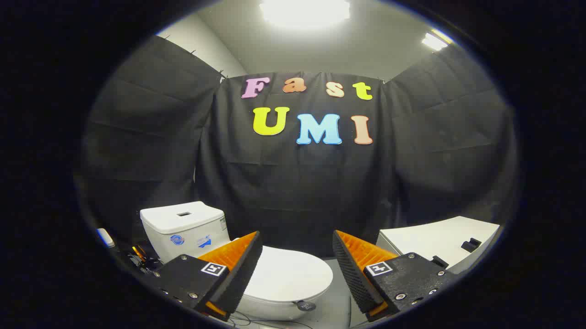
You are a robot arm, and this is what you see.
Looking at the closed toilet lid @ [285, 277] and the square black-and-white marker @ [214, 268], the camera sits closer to the square black-and-white marker.
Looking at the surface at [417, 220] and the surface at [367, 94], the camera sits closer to the surface at [417, 220].
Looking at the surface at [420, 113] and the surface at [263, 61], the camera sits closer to the surface at [420, 113].
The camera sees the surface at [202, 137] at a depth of 1114 mm.
